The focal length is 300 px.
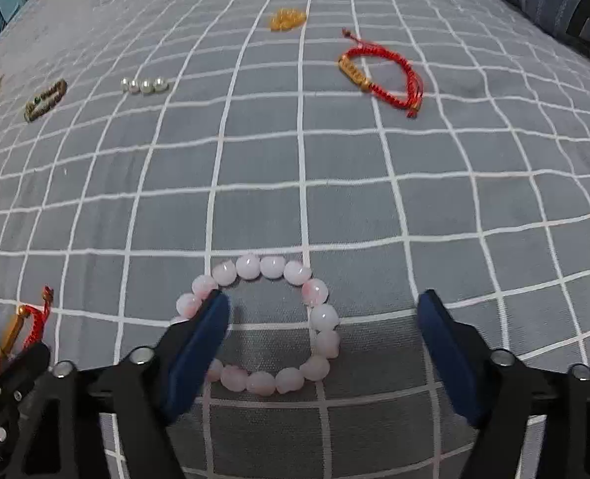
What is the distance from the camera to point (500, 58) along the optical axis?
19.3 centimetres

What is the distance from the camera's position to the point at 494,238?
13.9 cm

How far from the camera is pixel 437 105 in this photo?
0.179 meters

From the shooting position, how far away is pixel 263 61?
0.206m

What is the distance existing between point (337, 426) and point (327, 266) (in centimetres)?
7.3

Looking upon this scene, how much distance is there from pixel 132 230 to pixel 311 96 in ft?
0.458

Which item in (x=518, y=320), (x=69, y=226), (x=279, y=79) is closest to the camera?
(x=518, y=320)

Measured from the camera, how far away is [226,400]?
4.52 inches

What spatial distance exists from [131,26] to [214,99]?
254 mm

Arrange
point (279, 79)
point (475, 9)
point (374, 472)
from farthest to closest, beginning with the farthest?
point (475, 9) → point (279, 79) → point (374, 472)

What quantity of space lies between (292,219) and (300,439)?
0.340 ft

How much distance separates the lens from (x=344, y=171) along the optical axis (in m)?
0.161

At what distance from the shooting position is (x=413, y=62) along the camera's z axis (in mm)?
195

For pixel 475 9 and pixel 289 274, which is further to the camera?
pixel 475 9

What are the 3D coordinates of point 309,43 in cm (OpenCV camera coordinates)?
(0.9, -16.1, 21.4)

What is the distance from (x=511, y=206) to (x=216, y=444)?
19.6 centimetres

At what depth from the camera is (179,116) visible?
0.612 ft

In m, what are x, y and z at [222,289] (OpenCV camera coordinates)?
(-0.034, 0.023, 0.139)

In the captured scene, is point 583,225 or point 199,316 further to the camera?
point 583,225

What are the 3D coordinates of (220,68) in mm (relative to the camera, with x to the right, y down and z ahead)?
(-62, -131, 206)

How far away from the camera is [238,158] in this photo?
6.66 inches

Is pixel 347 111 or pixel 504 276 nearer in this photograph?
pixel 504 276

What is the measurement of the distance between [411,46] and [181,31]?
0.233 metres
